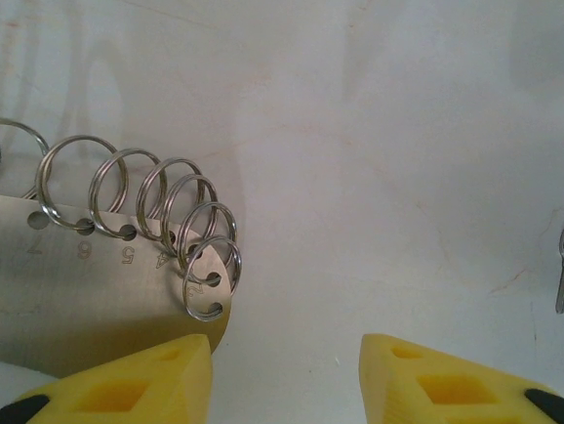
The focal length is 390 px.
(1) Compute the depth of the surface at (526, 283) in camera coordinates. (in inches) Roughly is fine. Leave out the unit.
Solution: 8
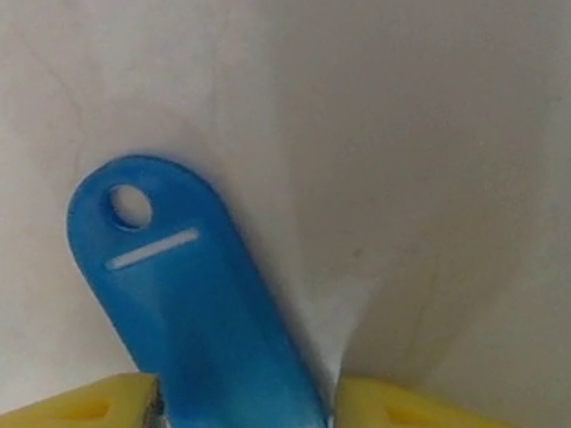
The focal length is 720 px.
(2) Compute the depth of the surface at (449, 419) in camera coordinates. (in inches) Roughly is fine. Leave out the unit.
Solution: 3
